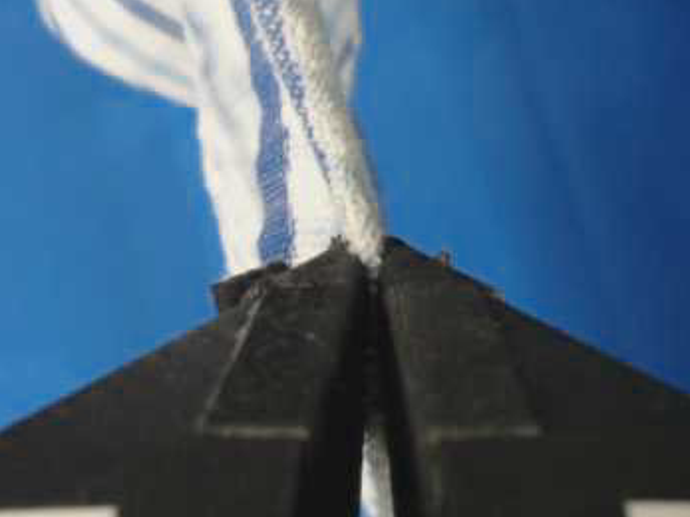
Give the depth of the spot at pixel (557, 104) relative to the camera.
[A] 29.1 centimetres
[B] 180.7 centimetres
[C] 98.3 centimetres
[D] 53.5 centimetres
[D] 53.5 centimetres
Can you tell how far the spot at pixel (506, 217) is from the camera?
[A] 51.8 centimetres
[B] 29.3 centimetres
[A] 51.8 centimetres
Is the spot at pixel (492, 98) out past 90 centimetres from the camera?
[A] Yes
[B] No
[B] No
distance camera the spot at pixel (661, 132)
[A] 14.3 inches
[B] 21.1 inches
[B] 21.1 inches
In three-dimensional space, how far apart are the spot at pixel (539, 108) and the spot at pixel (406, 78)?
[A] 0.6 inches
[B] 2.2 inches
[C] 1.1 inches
[B] 2.2 inches
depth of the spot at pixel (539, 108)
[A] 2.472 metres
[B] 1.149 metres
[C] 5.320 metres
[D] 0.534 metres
[D] 0.534 metres
